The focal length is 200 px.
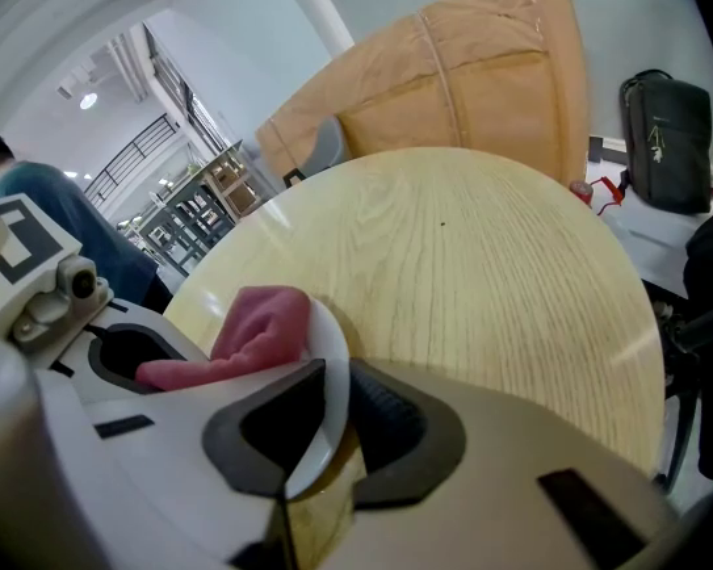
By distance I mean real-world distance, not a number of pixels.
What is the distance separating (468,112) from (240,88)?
69.66 inches

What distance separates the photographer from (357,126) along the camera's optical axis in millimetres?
754

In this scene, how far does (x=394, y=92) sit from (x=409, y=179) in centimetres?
64.9

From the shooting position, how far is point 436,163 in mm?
220

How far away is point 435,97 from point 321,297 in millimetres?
754

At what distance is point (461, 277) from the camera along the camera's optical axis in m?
0.126

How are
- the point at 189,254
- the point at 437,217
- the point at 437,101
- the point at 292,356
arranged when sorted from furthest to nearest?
the point at 189,254, the point at 437,101, the point at 437,217, the point at 292,356

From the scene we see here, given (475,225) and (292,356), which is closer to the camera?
(292,356)

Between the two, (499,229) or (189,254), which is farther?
(189,254)

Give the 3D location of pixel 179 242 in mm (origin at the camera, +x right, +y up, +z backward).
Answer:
(-2178, 476, -1829)

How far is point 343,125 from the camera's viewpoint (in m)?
0.789

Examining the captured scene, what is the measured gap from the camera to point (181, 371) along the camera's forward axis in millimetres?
84

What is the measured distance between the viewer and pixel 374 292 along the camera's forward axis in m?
0.147

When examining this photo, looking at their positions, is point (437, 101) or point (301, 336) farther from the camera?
point (437, 101)

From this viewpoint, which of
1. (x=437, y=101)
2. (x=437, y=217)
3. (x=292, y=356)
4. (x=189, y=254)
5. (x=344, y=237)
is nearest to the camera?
(x=292, y=356)

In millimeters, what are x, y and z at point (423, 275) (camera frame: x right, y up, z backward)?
(48, 7, -139)

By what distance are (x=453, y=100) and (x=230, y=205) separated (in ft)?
6.739

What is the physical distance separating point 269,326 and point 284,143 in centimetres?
161.5

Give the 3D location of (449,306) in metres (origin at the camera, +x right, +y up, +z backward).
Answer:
(0.058, -0.014, -0.119)

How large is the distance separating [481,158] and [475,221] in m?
0.122

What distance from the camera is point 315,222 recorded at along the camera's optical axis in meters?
0.245

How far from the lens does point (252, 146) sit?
1.661 meters

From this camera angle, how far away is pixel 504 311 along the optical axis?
0.337 ft
